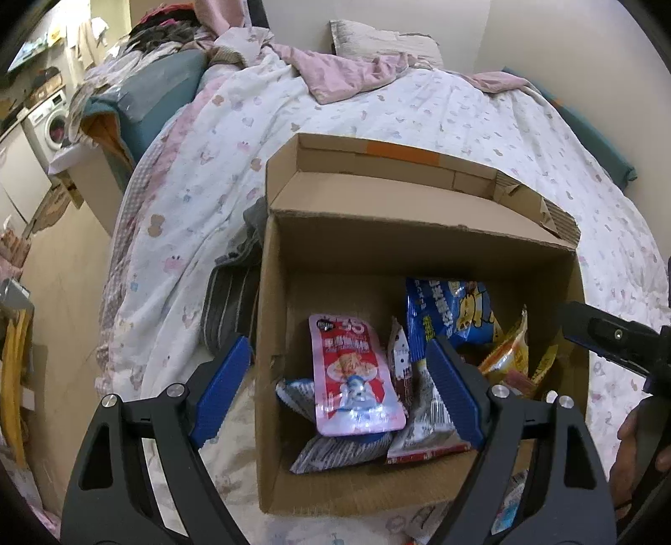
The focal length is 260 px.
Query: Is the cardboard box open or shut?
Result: Open
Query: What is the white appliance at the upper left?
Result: A washing machine
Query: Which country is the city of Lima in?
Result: Lima is in Peru.
Query: Camera-to-grey striped garment near (230, 293) range?
Result: About 219 millimeters.
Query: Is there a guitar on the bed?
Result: No, there is no guitar on the bed.
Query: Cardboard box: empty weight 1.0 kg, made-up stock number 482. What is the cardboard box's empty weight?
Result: 1.0 kg
